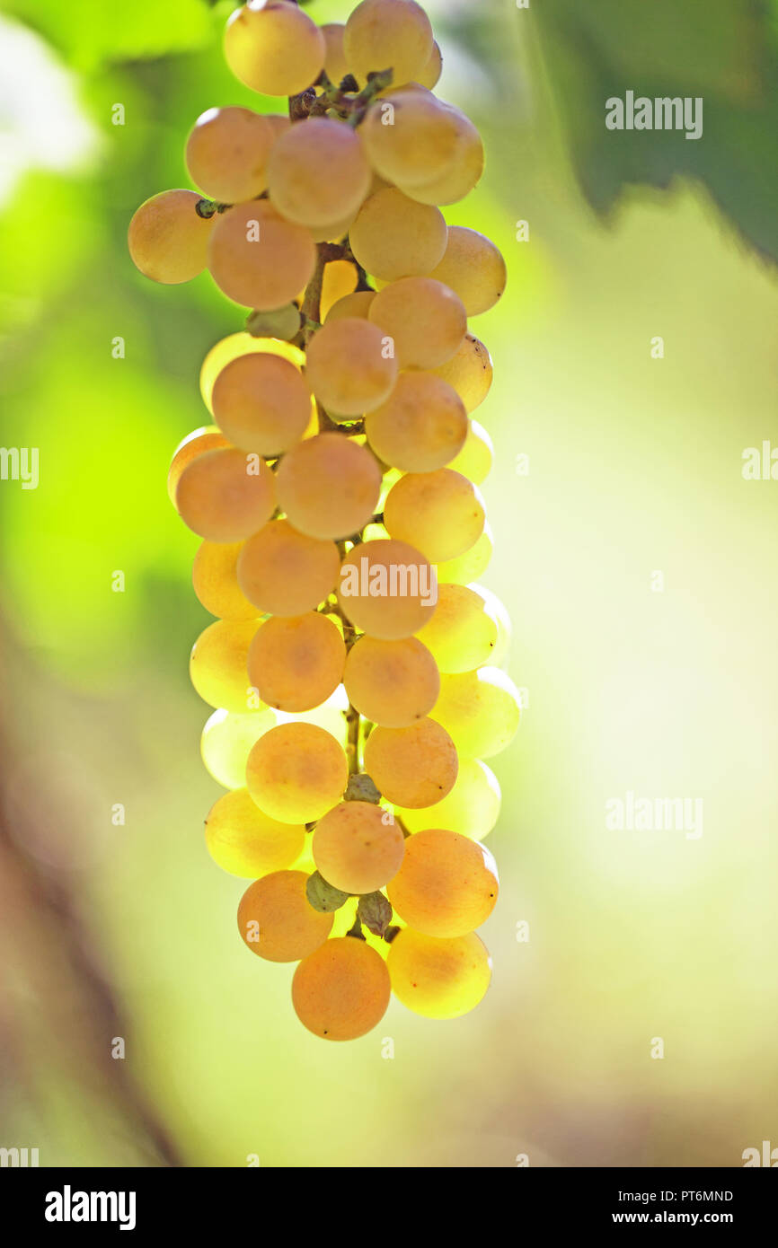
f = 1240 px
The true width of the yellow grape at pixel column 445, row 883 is 1.6 centimetres.
